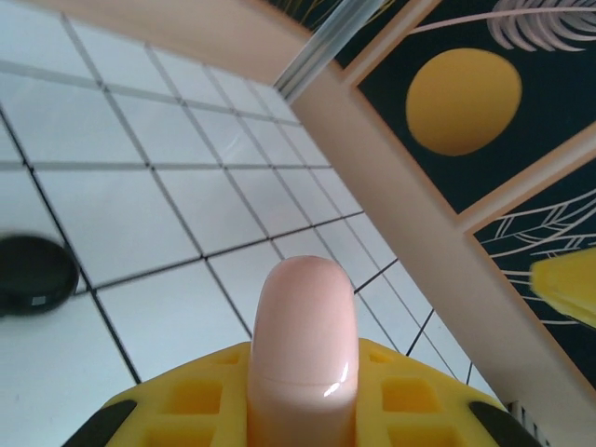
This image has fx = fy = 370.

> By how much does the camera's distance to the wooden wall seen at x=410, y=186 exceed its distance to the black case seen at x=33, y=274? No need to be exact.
roughly 49cm
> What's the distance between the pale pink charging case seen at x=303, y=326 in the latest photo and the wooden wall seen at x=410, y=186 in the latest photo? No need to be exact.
roughly 65cm
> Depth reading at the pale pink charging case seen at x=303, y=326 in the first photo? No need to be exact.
roughly 7cm
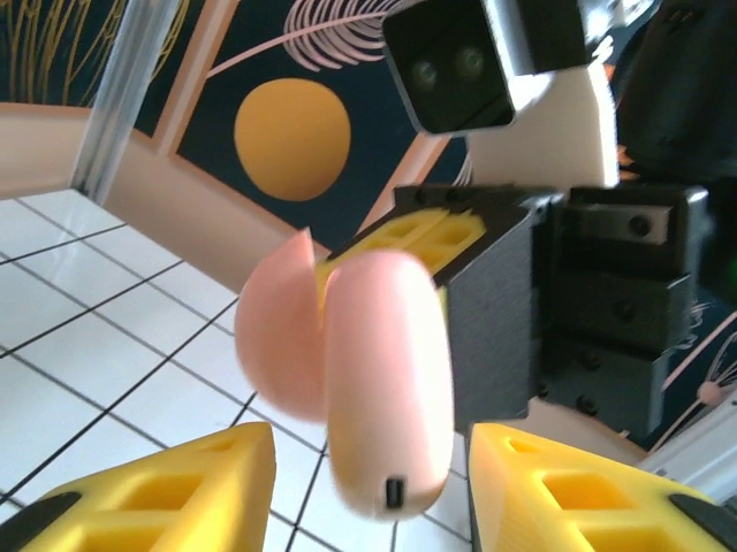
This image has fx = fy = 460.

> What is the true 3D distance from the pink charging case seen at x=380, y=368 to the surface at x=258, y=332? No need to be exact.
roughly 3cm
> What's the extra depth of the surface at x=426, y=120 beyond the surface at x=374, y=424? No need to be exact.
roughly 8cm
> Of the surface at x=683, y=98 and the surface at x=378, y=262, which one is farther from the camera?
the surface at x=683, y=98
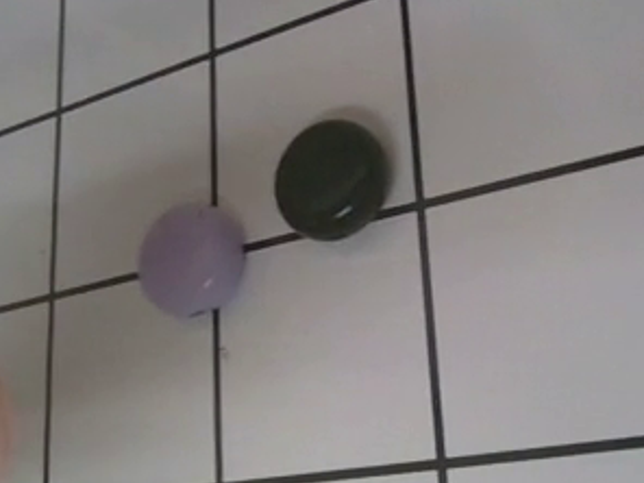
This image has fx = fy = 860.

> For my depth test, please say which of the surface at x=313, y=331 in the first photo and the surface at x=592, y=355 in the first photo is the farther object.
the surface at x=592, y=355 in the first photo
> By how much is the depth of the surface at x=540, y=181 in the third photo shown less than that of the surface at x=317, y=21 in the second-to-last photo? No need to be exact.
30cm
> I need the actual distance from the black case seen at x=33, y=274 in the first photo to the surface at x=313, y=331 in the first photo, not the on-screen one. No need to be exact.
roughly 19cm
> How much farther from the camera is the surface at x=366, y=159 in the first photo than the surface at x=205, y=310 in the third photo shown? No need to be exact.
34cm
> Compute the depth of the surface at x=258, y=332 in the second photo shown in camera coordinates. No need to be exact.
roughly 9cm
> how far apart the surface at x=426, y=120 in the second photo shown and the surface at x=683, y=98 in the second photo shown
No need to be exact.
roughly 9cm
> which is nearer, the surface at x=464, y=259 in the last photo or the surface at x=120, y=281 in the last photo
the surface at x=464, y=259 in the last photo
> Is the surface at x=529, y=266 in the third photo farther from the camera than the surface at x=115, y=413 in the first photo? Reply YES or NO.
YES
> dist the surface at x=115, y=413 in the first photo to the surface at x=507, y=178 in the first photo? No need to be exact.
roughly 67cm
